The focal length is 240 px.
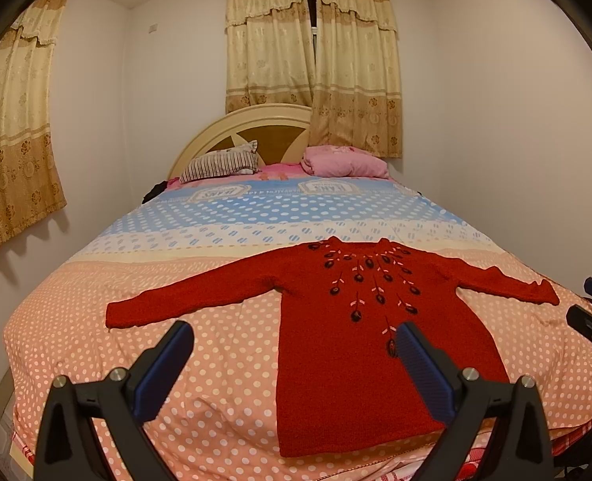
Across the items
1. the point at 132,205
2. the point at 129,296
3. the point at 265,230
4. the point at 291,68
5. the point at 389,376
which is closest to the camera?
the point at 389,376

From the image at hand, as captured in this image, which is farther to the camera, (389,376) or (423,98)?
(423,98)

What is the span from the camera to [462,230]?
0.748m

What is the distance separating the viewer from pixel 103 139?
1445 millimetres

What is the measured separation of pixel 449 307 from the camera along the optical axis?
36.4 cm

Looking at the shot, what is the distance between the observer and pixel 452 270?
1.559 ft

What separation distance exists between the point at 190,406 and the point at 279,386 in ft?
0.396

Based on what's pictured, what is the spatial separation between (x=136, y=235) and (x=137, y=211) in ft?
1.385

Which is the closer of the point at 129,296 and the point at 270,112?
the point at 129,296

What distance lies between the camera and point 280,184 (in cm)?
131.4

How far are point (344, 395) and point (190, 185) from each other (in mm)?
1556

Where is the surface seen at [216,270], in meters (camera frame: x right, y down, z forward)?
(-0.177, 0.067, 0.517)

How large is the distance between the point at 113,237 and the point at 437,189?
8.333ft

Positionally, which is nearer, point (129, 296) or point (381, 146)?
point (129, 296)

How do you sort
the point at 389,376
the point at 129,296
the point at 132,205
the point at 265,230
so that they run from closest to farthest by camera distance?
the point at 389,376
the point at 129,296
the point at 265,230
the point at 132,205

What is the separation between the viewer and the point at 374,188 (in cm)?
123.6

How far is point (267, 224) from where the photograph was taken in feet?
2.539

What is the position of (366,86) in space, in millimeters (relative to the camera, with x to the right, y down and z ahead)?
(593, -1300, 1671)

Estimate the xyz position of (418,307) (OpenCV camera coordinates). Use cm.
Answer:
(21.8, 11.6, 37.9)

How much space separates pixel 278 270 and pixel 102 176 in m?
1.982

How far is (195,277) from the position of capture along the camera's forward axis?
0.494m

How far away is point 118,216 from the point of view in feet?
5.810

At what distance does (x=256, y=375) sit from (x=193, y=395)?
0.298ft
